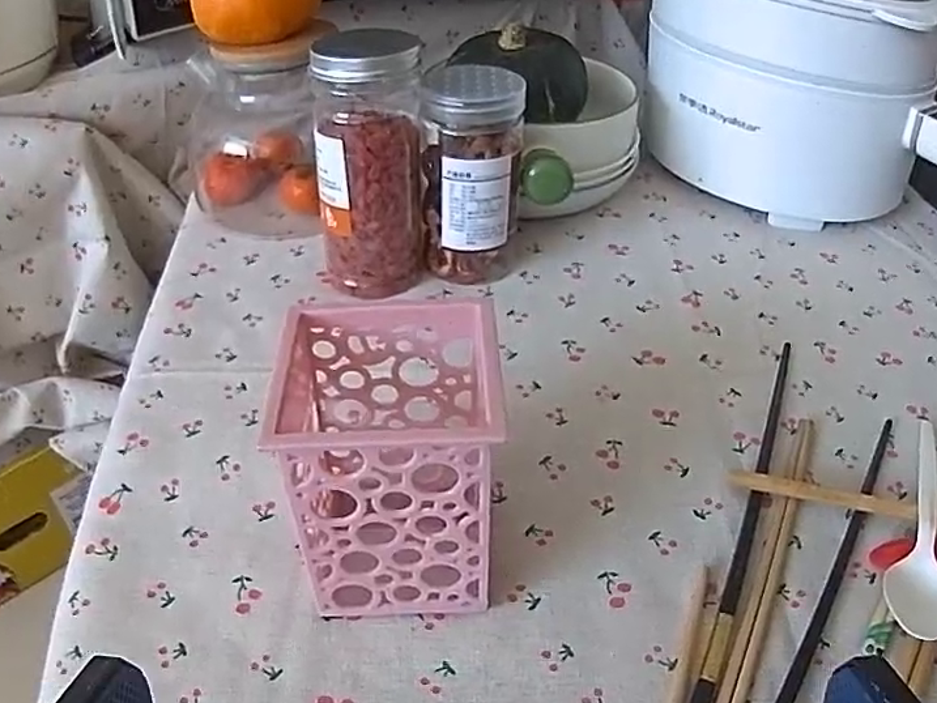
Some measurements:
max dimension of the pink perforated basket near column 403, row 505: 4.7 inches
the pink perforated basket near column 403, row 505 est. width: 2.7 inches
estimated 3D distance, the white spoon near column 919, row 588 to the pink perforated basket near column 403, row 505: 8.6 inches
